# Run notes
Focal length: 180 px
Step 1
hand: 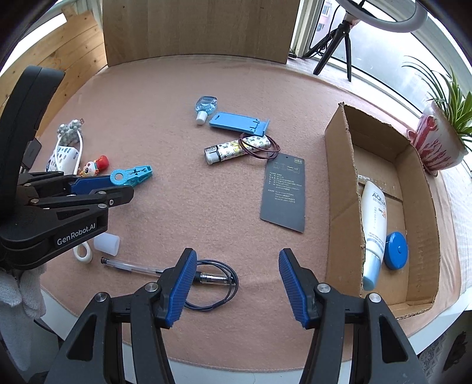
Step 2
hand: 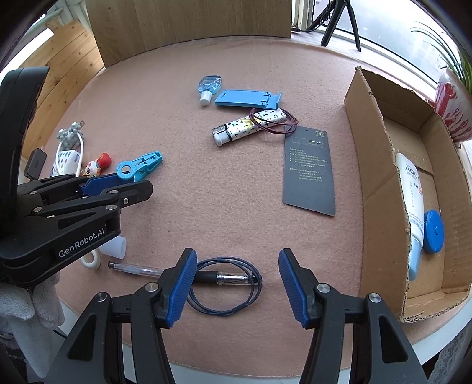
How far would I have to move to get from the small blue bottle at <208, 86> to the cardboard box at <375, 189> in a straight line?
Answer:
22.0 centimeters
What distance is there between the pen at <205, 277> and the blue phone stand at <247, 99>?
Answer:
19.3 centimeters
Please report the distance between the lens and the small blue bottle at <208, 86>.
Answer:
19.6 centimeters
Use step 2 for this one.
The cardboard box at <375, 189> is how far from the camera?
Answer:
12.3 centimeters
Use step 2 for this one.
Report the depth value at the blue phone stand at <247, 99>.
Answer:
18.8 centimeters
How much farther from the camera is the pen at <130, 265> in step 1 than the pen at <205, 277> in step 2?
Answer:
2.3 centimeters
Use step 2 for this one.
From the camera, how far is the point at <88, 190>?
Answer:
12.0 centimeters
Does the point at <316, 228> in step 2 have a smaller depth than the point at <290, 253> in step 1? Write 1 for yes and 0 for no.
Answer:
0
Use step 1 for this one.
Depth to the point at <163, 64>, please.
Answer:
31.9 centimeters
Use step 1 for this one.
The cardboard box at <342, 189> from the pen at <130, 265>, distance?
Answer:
23.3 centimeters
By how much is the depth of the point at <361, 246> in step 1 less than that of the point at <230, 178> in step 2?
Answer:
5.2 centimeters
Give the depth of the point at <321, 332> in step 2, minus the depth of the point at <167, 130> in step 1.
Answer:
-17.9 centimeters
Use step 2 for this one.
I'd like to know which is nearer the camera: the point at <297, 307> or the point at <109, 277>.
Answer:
the point at <297, 307>
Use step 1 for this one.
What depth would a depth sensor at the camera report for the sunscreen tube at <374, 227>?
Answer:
15.1 centimeters
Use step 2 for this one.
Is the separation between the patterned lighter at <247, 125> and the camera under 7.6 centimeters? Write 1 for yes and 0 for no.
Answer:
0
